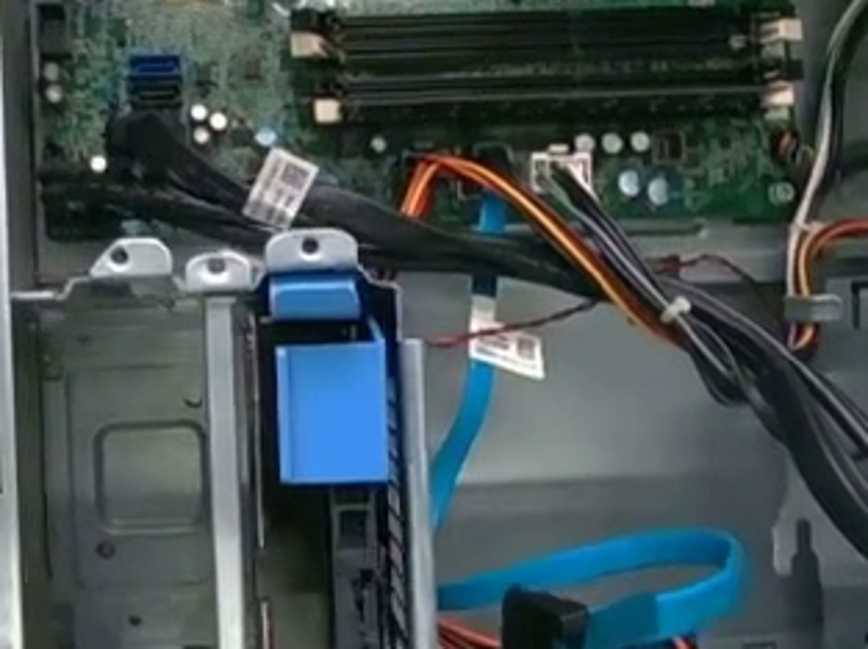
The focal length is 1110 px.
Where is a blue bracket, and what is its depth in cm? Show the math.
Pixel: (331, 381)
Edges: (323, 272), (339, 485)
Apparent size = √((339 − 323)² + (485 − 272)²) = 214 px
Physical size ≈ 4.0 cm
Depth = focal length × physical size ÷ apparent size = 1110 × 4.0 ÷ 214 = 20.7 cm
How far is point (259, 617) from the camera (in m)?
0.213
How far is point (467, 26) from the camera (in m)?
0.348
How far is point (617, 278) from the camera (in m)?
0.297
